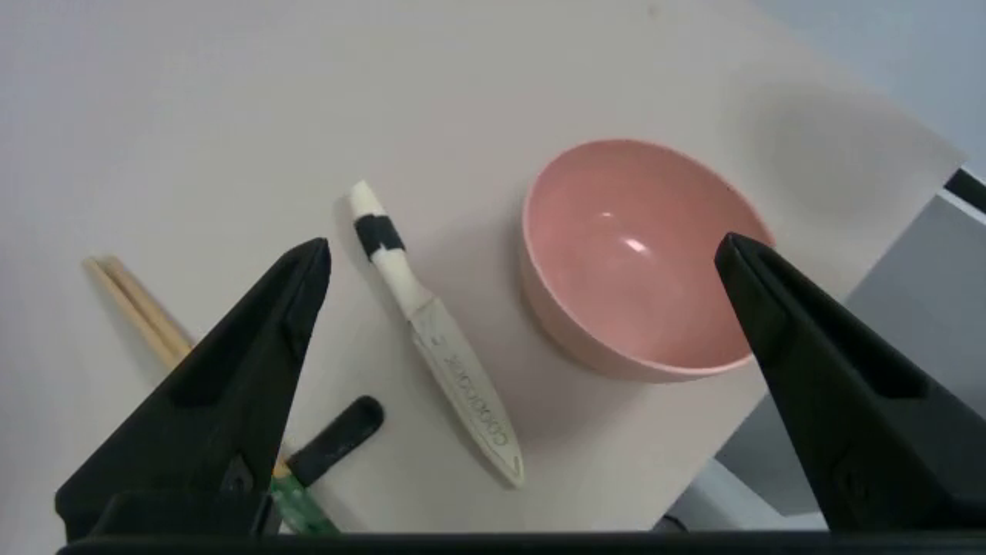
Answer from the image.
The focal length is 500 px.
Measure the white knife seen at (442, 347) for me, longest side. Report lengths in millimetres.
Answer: Roughly 200 millimetres
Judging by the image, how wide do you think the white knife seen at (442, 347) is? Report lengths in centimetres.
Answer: Roughly 2.6 centimetres
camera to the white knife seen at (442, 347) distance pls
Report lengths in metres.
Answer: Roughly 0.279 metres
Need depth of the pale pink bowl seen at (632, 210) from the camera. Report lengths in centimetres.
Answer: Roughly 33.9 centimetres
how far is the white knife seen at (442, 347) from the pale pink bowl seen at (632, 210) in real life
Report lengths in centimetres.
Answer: Roughly 16.1 centimetres
